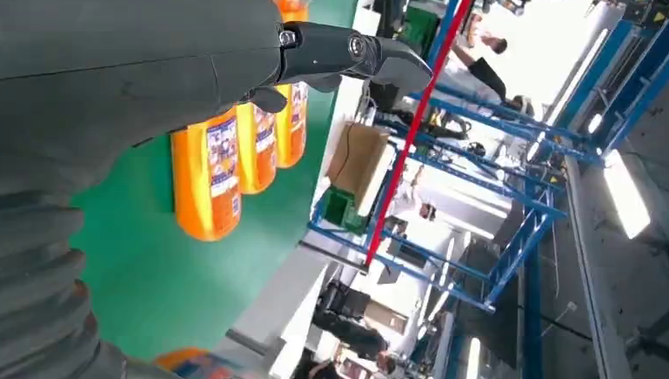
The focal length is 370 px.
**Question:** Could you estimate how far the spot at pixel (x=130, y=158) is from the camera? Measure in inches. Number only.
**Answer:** 16.0

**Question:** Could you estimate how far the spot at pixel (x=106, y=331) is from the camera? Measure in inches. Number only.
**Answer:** 19.1

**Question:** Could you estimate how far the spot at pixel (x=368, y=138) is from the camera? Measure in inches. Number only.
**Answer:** 47.5

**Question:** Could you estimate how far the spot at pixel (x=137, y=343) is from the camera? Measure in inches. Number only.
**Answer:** 22.5

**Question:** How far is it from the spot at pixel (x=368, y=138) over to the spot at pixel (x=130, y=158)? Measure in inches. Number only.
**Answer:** 34.5

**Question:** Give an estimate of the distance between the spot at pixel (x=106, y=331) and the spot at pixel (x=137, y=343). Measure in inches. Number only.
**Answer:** 4.0

